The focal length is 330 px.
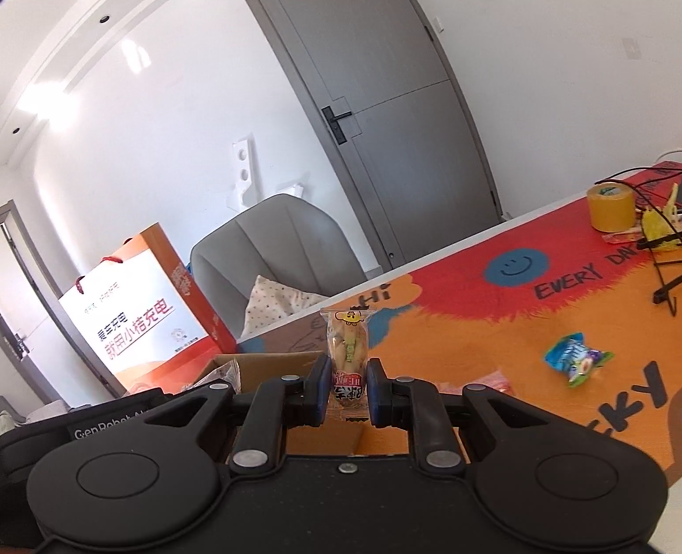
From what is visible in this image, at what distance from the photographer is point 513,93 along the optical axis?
1.064 metres

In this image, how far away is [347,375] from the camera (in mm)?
123

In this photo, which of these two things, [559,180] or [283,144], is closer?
[559,180]

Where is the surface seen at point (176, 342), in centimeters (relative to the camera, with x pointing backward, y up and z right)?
(-45.5, -9.9, -25.3)

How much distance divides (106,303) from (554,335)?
22.94 inches

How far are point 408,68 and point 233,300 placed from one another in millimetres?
1549

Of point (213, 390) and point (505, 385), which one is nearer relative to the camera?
point (213, 390)

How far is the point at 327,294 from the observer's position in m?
1.007

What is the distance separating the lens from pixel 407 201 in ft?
6.190

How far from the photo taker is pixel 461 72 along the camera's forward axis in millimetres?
1433

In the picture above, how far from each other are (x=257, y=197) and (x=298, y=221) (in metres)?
0.945

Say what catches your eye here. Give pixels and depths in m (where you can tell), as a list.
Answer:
- blue snack (575, 357): 0.216 m
- thin yellow snack pack (348, 351): 0.128 m
- small orange wrapper (489, 384)
- counter (493, 337): 0.320 m

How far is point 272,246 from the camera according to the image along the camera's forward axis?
975mm

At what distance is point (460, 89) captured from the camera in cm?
156.9

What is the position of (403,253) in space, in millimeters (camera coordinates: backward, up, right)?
(-2029, 148, 388)

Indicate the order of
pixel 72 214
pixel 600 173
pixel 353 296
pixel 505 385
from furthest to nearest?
pixel 72 214 > pixel 600 173 > pixel 353 296 > pixel 505 385

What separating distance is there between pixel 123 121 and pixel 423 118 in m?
1.874

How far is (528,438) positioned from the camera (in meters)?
0.056
